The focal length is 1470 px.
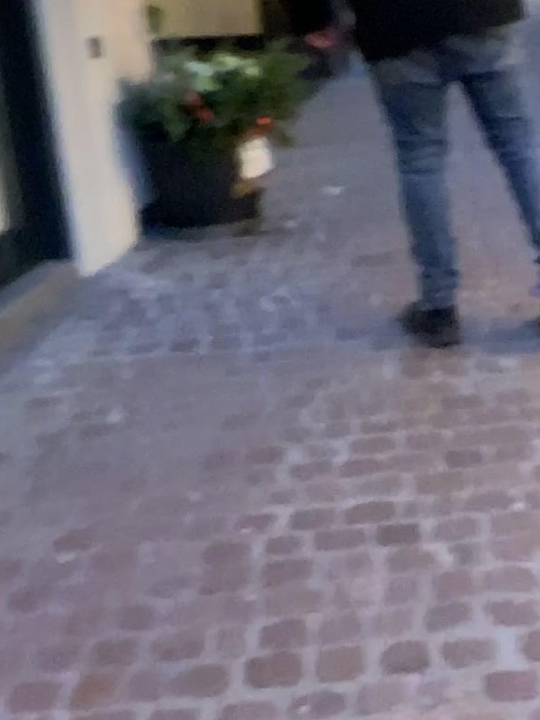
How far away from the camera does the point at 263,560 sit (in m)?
2.79

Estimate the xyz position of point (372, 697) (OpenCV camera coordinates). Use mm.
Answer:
(161, 514, 2332)

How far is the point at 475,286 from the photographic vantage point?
13.9ft

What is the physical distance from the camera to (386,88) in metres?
3.67

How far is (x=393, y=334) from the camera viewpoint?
3936mm

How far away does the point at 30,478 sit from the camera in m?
3.27

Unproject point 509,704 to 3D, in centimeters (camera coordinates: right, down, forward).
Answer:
(36, 52, 227)

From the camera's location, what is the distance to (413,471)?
122 inches

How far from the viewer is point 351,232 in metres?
4.93

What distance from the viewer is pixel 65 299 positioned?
14.7ft

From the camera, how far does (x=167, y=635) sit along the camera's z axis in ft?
8.44
